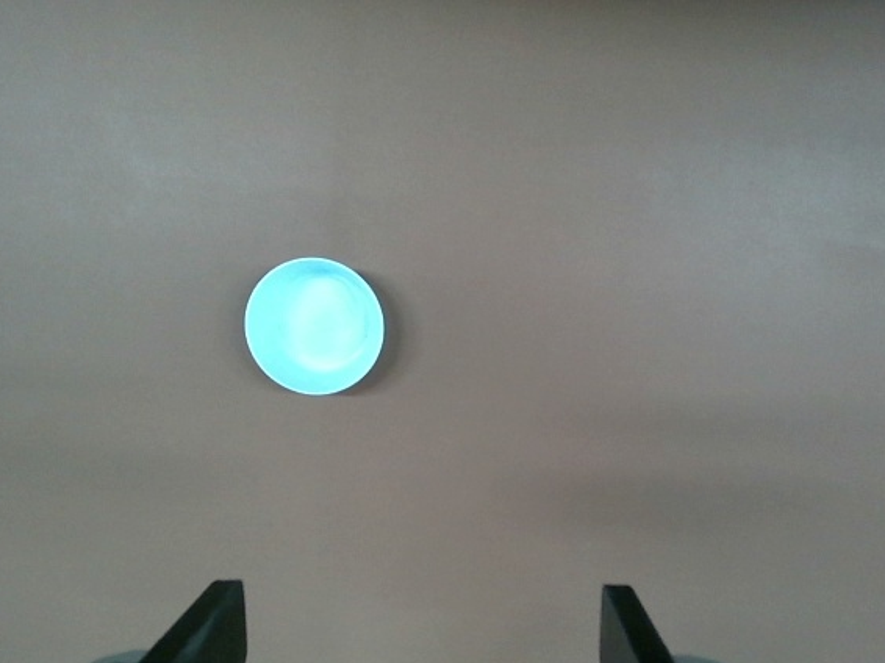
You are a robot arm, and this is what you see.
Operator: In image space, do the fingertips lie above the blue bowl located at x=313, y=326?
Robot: No.
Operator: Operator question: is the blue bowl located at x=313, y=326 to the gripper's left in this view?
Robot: Yes.
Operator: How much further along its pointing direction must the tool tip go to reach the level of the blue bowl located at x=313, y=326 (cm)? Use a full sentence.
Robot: The blue bowl located at x=313, y=326 lies ahead of the gripper tips, along the gripper axis, by 41.1 cm.
